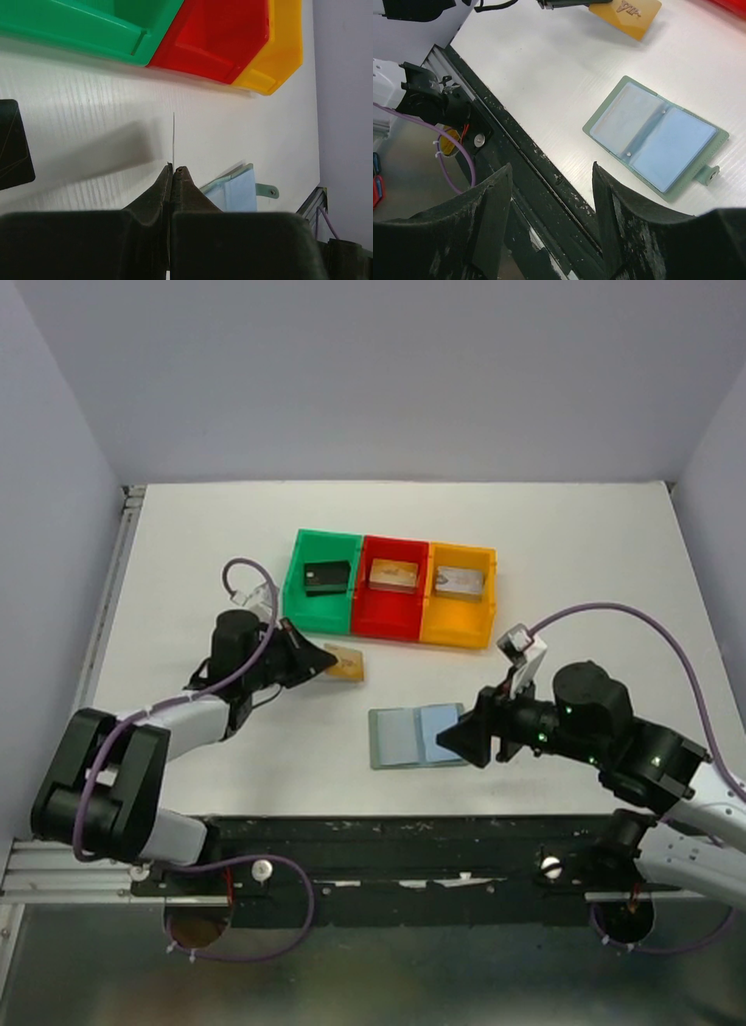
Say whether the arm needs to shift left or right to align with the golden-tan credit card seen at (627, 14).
From what I can see, right.
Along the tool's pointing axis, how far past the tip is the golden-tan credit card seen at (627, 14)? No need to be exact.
24 centimeters forward.
